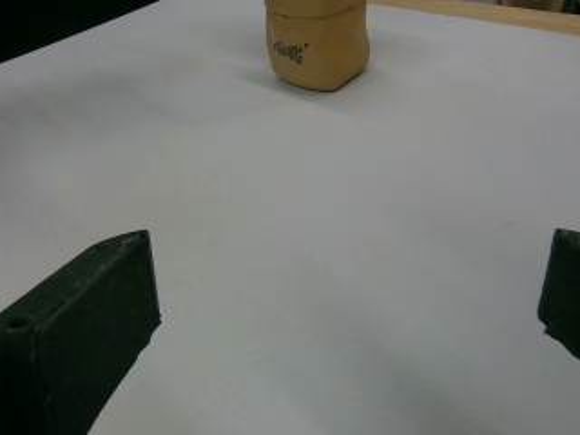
**Is the gap between the camera and the cup at (x=318, y=44) smaller than 10 centimeters? Answer yes or no.**
No

**I want to know how far the point at (x=67, y=256) is from the camera. Measure in centimetres.**
Roughly 23.3 centimeters

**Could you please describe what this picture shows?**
Two dark gripper fingers reach over a pale, mostly empty surface, with a tan container bearing dark markings partly visible at the top.

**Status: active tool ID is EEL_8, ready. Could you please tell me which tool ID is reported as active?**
EEL_8

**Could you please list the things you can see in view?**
A container, a table surface, two gripper fingers

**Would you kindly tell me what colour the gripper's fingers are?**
Very dark green or black

